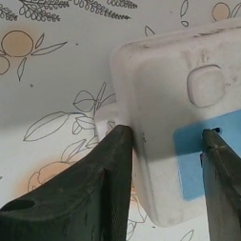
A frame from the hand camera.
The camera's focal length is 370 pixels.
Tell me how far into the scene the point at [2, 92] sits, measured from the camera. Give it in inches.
6.1 in
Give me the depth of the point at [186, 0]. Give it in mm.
160 mm
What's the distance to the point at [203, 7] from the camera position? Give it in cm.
16.3 cm
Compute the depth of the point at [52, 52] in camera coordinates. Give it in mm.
153 mm
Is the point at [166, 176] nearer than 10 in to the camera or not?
yes
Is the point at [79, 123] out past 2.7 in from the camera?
yes
